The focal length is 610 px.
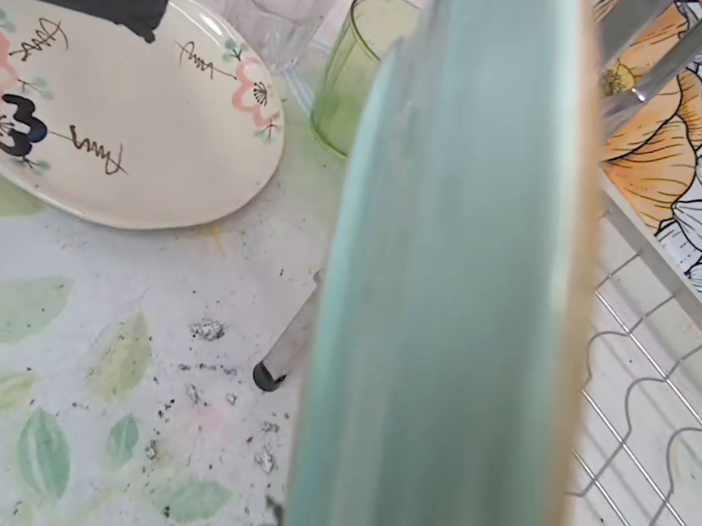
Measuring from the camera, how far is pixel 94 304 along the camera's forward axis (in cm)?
30.6

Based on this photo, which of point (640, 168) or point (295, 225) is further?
point (640, 168)

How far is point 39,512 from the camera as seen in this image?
253 millimetres

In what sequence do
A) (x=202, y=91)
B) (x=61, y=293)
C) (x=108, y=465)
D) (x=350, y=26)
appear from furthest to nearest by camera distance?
(x=202, y=91) → (x=350, y=26) → (x=61, y=293) → (x=108, y=465)

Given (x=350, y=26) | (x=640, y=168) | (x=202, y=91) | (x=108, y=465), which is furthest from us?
(x=640, y=168)

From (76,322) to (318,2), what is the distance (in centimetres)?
24.8

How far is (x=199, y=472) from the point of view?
292 mm

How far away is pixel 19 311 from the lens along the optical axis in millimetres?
287

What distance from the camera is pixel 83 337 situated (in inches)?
11.60

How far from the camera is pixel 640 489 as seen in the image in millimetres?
352

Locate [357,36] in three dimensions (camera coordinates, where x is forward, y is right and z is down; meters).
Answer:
(0.372, 0.003, -0.133)

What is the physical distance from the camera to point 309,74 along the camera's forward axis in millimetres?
475

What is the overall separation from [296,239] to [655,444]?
0.791 feet

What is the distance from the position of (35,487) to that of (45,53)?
0.780 ft

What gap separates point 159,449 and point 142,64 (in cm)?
23.4

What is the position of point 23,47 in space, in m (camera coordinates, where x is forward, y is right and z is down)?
(0.351, -0.199, -0.122)

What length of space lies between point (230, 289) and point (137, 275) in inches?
2.05

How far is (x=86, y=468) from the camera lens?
0.27m

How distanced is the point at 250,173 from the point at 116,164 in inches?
3.15

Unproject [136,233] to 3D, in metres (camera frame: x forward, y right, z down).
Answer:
(0.336, -0.121, -0.016)

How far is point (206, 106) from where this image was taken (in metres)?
0.40

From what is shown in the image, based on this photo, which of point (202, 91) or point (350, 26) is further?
point (202, 91)

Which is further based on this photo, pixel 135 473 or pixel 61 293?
pixel 61 293
